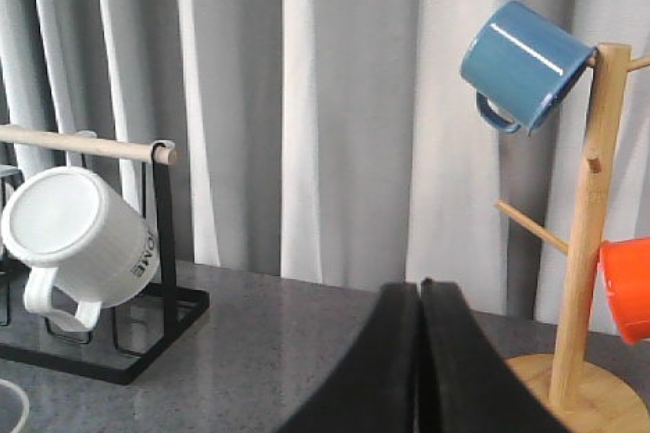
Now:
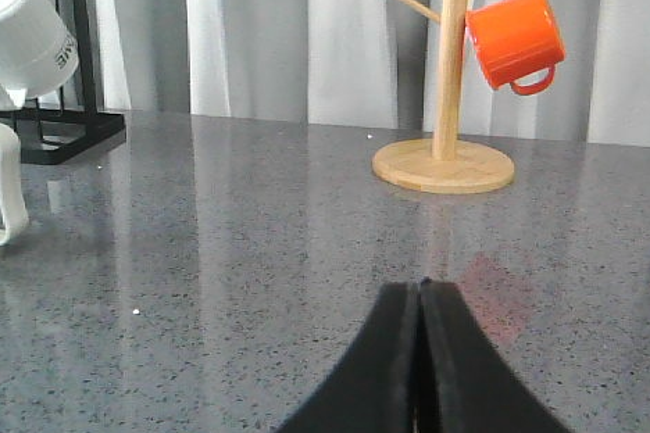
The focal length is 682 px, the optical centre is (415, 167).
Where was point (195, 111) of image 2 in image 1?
[285, 274]
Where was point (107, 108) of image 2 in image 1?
[195, 267]
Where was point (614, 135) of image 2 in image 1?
out of view
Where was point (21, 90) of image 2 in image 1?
[95, 308]
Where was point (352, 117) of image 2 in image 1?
hidden
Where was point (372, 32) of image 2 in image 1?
[482, 211]
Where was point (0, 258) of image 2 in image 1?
out of view
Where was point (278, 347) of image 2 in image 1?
out of view
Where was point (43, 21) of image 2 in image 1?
[121, 237]
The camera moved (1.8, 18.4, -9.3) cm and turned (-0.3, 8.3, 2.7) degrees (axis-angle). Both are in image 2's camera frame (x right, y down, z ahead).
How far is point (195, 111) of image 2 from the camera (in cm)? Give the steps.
Match in image 1: (285, 274)
Lens distortion: small
With the camera's turn undone = (285, 274) rotated by (0.3, -8.3, -2.7) degrees = (185, 283)
Shift in y = 283 - 111 = 172 px
Pixels from centre = 283 - 167 = 116 px
Depth = (focal length * move down - pixels from centre * move ahead) / shift = (682 * 18.4 - 116 * (-9.3)) / 172 = (12548.8 - (-1078.8)) / 172 = 13627.6 / 172 = 79.2 cm
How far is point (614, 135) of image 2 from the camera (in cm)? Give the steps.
Match in image 1: out of view, so can't triangulate
Depth by eye: about 75.5 cm
